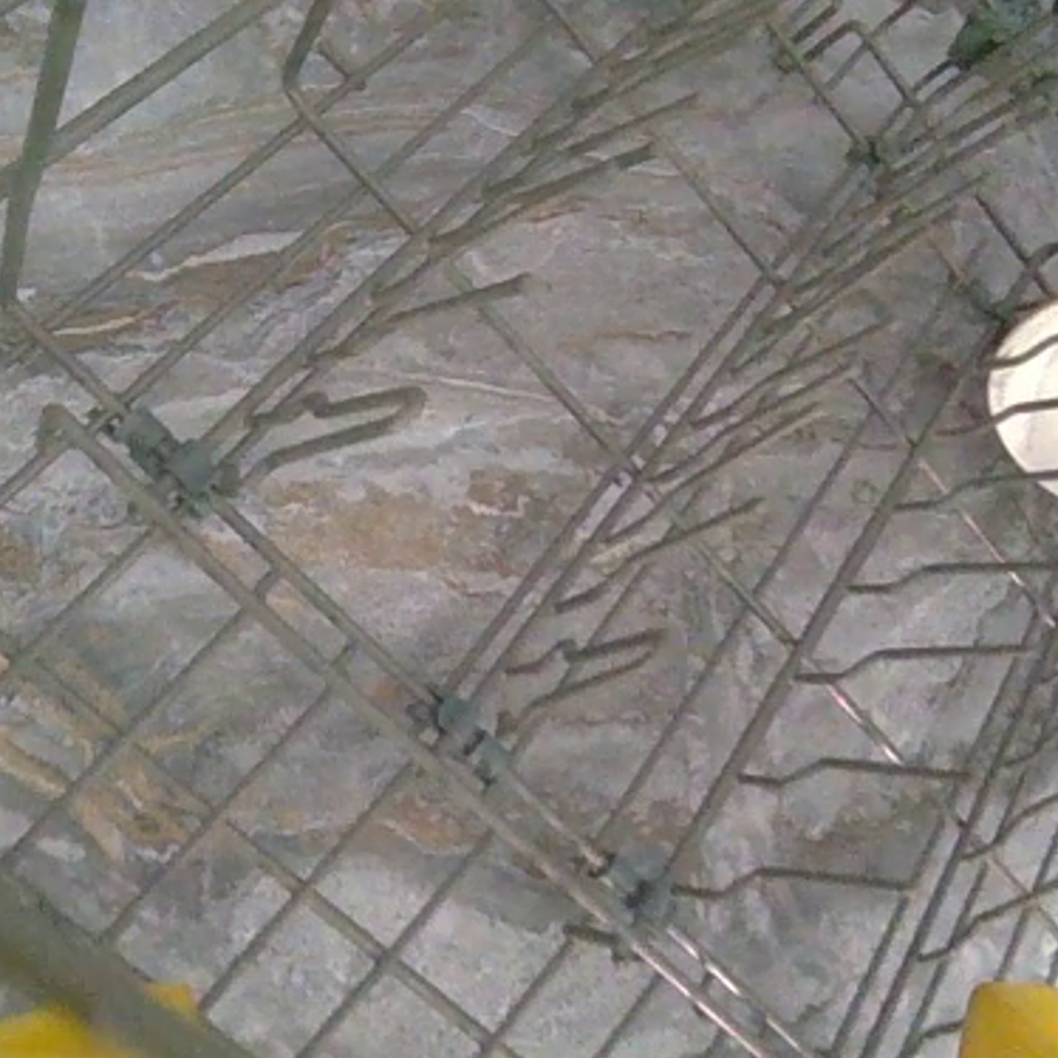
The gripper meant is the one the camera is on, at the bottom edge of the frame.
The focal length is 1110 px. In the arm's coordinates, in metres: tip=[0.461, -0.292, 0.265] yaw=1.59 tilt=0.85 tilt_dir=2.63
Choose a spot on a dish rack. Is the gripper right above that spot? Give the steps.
Dish rack: pixel (799, 564)
Spot straight below the gripper: (129, 959)
Offset right in the image ≈ 0.241 m
Offset up in the image ≈ 0.149 m
Image right, in the arm's axes = (cos(yaw), sin(yaw)) = (cos(1.59), sin(1.59)) = (-0.019, 1.000)
Image up, in the arm's axes = (-sin(yaw), cos(yaw)) = (-1.000, -0.019)
Move = offset right * image right + offset up * image up = 0.241 * (-0.019, 1.000) + 0.149 * (-1.000, -0.019) = (-0.154, 0.238) m
New position = tip + move = (0.461, -0.292) + (-0.154, 0.238) = (0.307, -0.054) m
Length of the move = sqrt((-0.154)^2 + 0.238^2) = 0.283 m
Lined up (within 0.02 m)? 0.283 >= 0.02, so no
